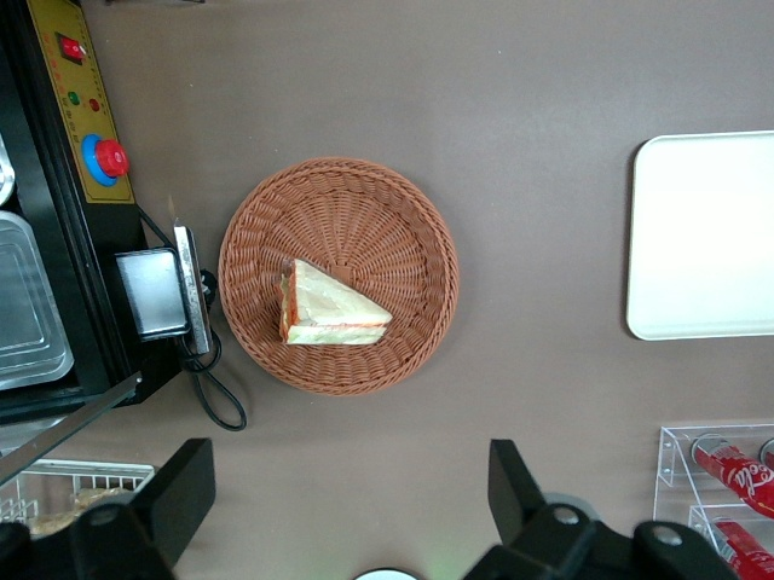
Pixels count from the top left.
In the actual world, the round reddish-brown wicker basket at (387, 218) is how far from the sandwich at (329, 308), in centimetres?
14.3cm
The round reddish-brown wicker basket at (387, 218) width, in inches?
11.4in
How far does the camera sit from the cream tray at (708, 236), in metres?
0.607m
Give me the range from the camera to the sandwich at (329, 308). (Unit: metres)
0.533m
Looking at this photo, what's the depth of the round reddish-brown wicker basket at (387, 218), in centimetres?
59.1cm
